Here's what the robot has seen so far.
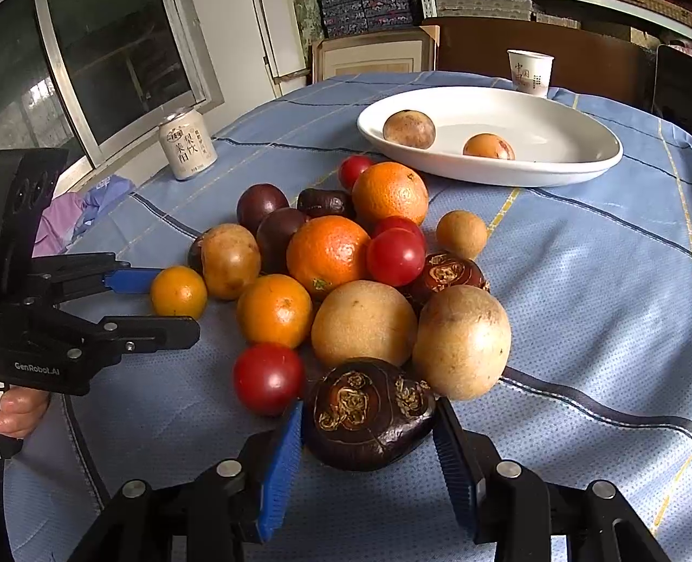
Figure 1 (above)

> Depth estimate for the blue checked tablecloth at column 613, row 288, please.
around 0.150 meters
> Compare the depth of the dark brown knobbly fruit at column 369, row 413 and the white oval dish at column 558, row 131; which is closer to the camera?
the dark brown knobbly fruit
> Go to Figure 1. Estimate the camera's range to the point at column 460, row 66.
around 1.113 meters
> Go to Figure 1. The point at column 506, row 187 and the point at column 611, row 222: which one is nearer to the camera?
the point at column 611, row 222
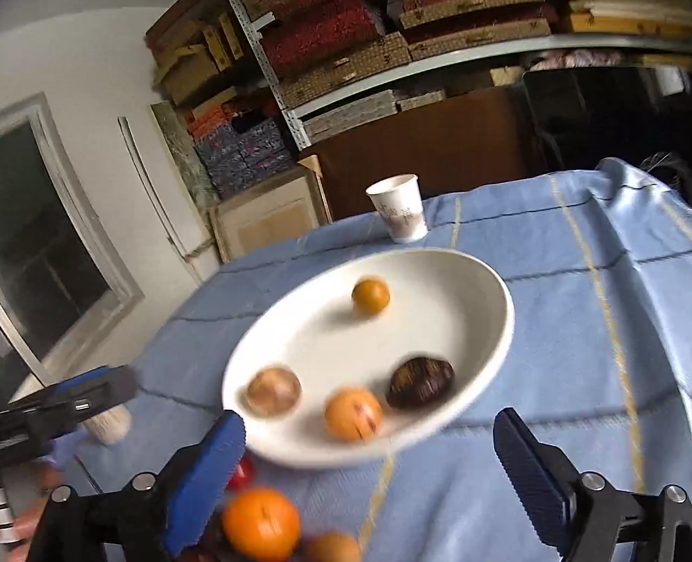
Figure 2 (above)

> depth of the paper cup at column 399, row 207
around 0.444 meters
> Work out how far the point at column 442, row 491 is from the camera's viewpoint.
around 0.160 meters
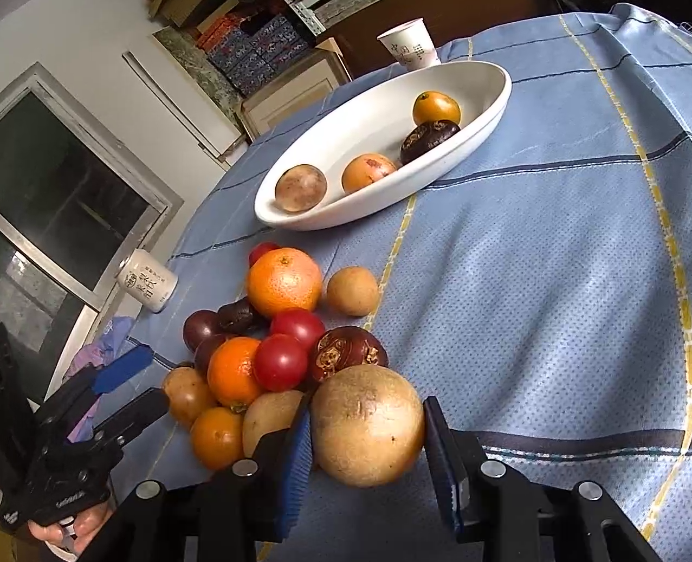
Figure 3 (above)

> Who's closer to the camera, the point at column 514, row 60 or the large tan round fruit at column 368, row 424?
the large tan round fruit at column 368, row 424
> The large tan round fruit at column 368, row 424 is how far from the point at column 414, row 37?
around 0.485 meters
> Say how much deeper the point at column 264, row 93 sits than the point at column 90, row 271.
around 0.270 meters
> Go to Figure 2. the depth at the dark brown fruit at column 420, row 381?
around 0.205 meters
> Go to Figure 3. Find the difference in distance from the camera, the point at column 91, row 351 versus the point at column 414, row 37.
around 0.430 meters
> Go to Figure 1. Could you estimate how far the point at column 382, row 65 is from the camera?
around 1.261 meters
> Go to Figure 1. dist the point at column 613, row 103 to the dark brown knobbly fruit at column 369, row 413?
around 0.646 meters
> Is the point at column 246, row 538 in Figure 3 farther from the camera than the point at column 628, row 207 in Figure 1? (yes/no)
no
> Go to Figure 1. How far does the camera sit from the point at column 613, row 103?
around 0.381 meters
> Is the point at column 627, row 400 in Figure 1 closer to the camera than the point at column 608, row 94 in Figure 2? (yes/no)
yes
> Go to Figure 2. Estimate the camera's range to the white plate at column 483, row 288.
around 0.268 meters
